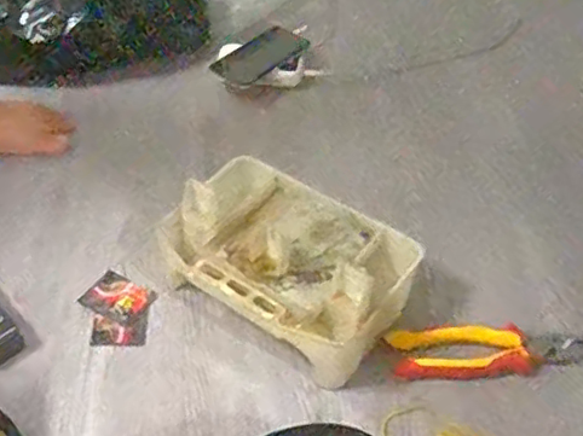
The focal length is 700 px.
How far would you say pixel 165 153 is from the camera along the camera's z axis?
953 mm

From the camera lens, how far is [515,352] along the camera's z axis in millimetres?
727

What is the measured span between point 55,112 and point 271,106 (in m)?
0.309

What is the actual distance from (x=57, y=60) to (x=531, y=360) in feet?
2.398

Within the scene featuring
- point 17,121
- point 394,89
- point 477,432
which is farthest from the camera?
point 394,89

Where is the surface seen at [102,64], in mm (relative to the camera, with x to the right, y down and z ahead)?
(-278, -226, 1001)

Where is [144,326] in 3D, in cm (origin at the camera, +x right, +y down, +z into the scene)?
(-15.8, 11.7, 73.8)

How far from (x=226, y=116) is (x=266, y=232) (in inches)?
12.13

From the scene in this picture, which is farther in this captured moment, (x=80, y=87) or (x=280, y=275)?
(x=80, y=87)

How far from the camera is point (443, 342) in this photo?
2.416 ft

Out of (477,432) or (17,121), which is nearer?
(477,432)

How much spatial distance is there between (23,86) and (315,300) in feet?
1.861

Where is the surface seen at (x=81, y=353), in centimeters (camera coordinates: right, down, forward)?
(-22.1, 14.3, 71.7)

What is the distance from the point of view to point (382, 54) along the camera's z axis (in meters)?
1.087

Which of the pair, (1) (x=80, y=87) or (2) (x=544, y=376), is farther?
(1) (x=80, y=87)

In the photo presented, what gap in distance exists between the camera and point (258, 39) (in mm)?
1078

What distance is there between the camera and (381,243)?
738 mm

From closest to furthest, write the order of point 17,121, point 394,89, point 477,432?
point 477,432 → point 17,121 → point 394,89

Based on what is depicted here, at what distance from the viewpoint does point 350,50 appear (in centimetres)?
109.2

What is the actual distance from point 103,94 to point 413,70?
462mm

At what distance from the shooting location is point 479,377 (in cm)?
71.2

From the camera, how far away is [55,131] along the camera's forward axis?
940 millimetres

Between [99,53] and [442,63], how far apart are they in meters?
0.512
